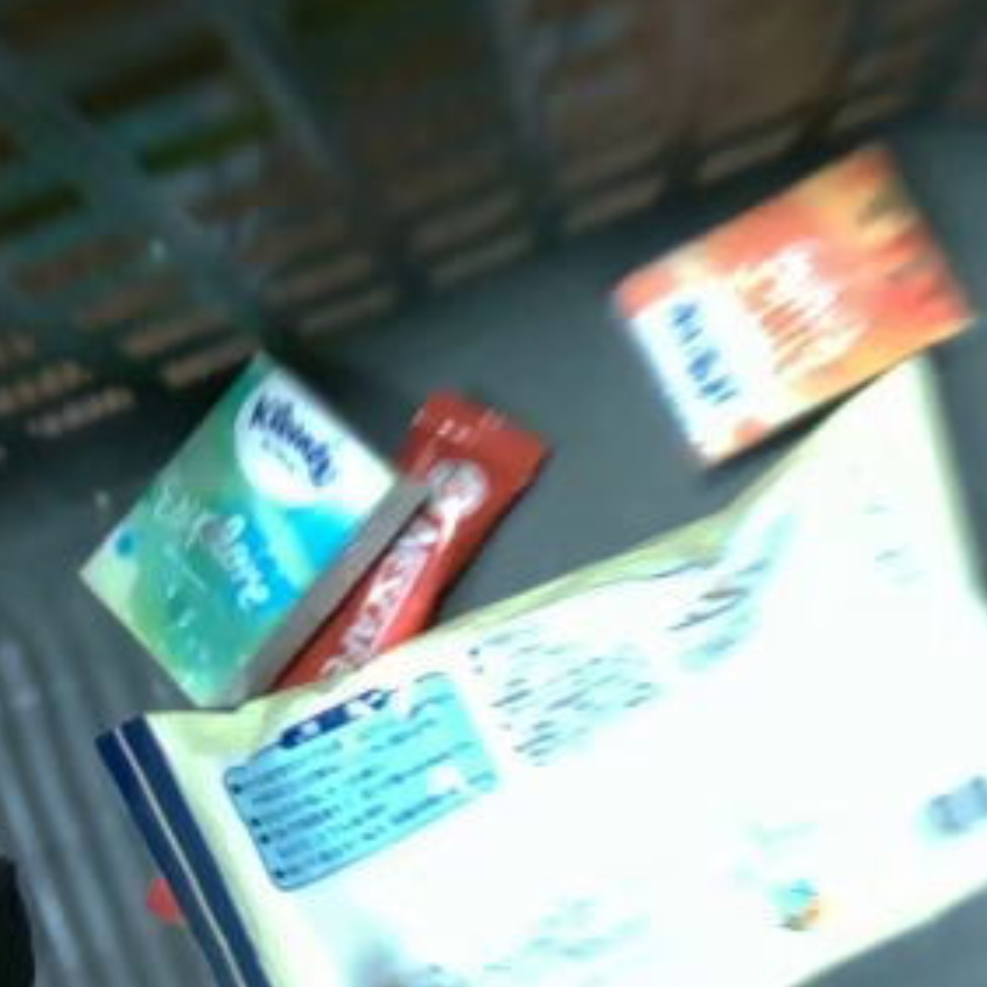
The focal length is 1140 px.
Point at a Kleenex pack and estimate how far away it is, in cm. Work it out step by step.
Location: (271, 512)
Endpoints: (152, 652), (341, 427)
Size in the image = √((341 - 152)² + (652 - 427)²) = 294 px
Physical size ≈ 7.2 cm
Depth = focal length · physical size / size in the image = 1140 · 7.2 / 294 = 27.9 cm
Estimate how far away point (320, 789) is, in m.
0.266
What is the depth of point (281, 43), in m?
0.176
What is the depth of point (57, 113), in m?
0.172
